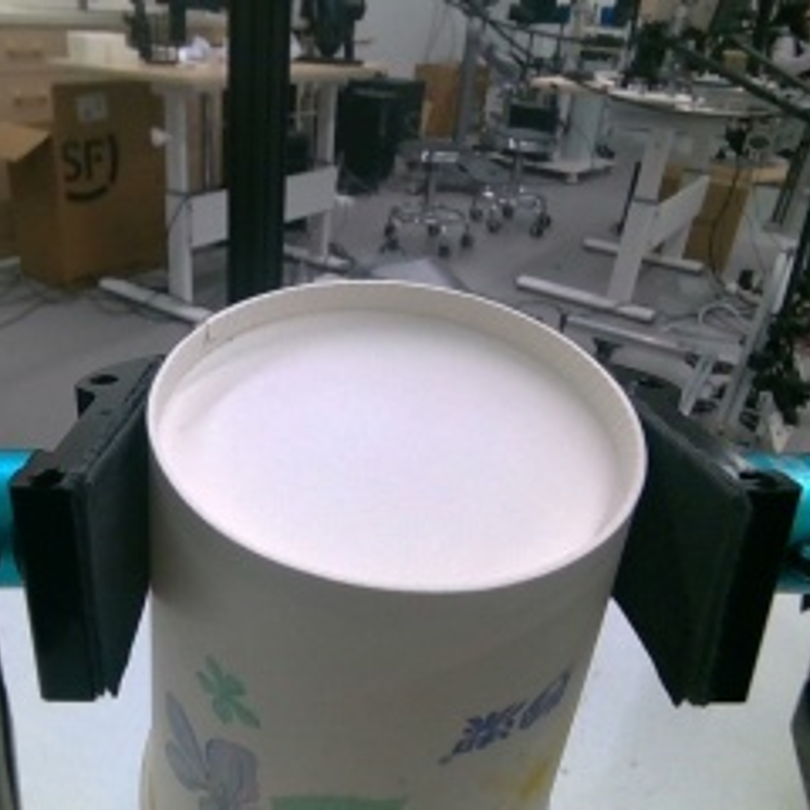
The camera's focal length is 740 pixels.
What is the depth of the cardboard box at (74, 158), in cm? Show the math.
Real size ≈ 62.1 cm
Endpoints: (60, 82), (97, 275)
Size in the image = √((97 − 60)² + (275 − 82)²) = 197 px
Depth = focal length × real size ÷ size in the image = 740 × 62.1 ÷ 197 = 233.3 cm
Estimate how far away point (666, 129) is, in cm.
131.1
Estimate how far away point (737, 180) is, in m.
2.872
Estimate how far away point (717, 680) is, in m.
0.080
